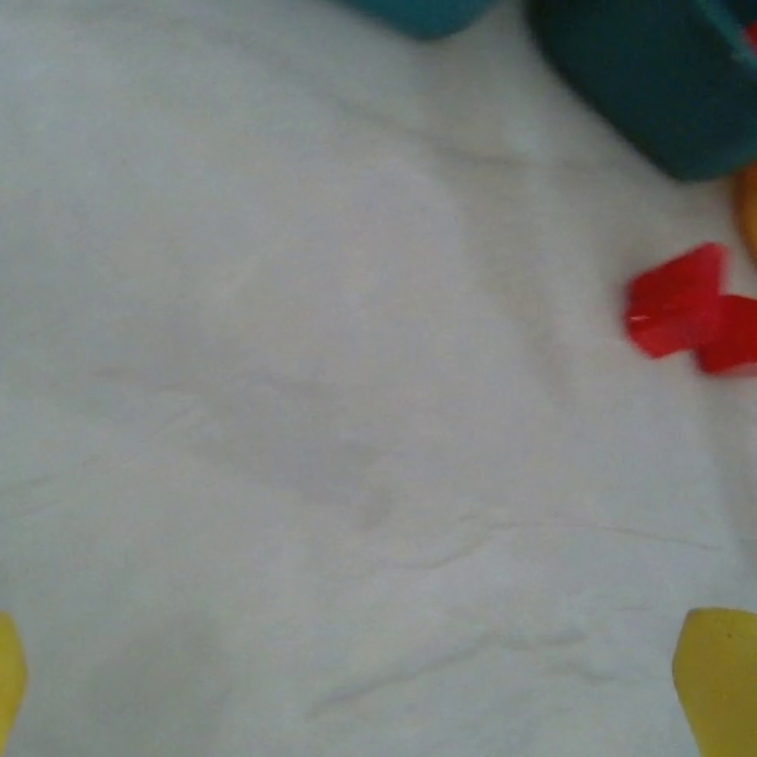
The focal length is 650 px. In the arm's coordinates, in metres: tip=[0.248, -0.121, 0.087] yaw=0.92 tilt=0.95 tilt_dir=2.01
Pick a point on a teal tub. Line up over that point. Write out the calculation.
Teal tub: at (671, 70)
Where the gripper would land: (175, 643)
Gap right in the picture ≈ 0.176 m
Gap up in the picture ≈ 0.224 m
Picture right, in the arm's axes = (cos(yaw), sin(yaw)) = (cos(0.92), sin(0.92)) = (0.606, 0.796)
Picture up, in the arm's axes = (-sin(yaw), cos(yaw)) = (-0.796, 0.606)
Move = gap right × picture right + gap up × picture up = 0.176 × (0.606, 0.796) + 0.224 × (-0.796, 0.606) = (-0.072, 0.276) m
Goal = tip + move = (0.248, -0.121) + (-0.072, 0.276) = (0.176, 0.155) m
Distance to move = √((-0.072)² + 0.276²) = 0.285 m
Lined up before the move (within 0.02 m)? 0.285 ≥ 0.02, so no
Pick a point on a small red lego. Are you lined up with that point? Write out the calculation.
Small red lego: at (756, 344)
Where the gripper would land: (175, 643)
Gap right in the picture ≈ 0.240 m
Gap up in the picture ≈ 0.121 m
Picture right, in the arm's axes = (cos(yaw), sin(yaw)) = (cos(0.92), sin(0.92)) = (0.606, 0.796)
Picture up, in the arm's axes = (-sin(yaw), cos(yaw)) = (-0.796, 0.606)
Move = gap right × picture right + gap up × picture up = 0.240 × (0.606, 0.796) + 0.121 × (-0.796, 0.606) = (0.049, 0.264) m
Goal = tip + move = (0.248, -0.121) + (0.049, 0.264) = (0.297, 0.143) m
Distance to move = √(0.049² + 0.264²) = 0.269 m
Lined up (within 0.02 m)? 0.269 ≥ 0.02, so no
